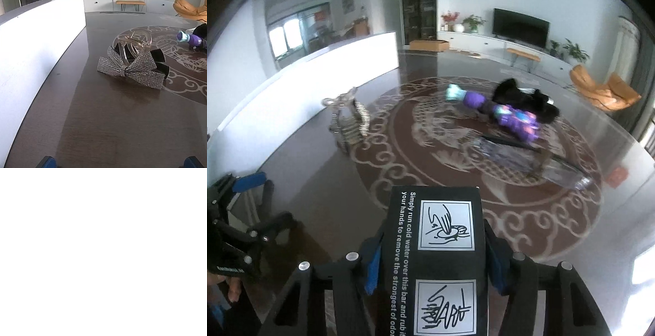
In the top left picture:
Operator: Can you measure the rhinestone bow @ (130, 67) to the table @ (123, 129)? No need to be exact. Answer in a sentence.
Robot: It comes to 8 cm.
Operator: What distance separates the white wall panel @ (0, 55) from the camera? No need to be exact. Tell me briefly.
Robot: Somewhere near 11 cm.
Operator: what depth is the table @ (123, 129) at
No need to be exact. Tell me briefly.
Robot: Looks like 14 cm.
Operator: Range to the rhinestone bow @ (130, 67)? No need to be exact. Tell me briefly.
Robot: Depth: 18 cm.
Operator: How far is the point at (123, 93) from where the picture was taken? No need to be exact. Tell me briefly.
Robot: Somewhere near 18 cm.
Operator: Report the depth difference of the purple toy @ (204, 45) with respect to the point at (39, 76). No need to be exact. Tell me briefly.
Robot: Roughly 6 cm farther from the camera.
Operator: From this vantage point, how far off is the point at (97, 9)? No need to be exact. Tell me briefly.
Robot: Close to 285 cm.
